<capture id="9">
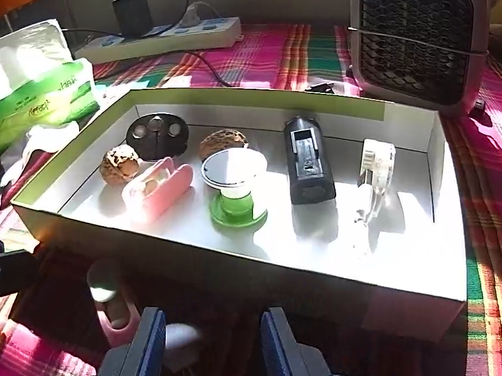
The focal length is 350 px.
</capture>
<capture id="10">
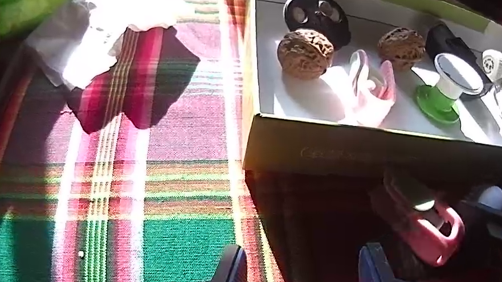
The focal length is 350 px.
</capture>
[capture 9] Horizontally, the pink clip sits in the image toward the left.
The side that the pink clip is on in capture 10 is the right.
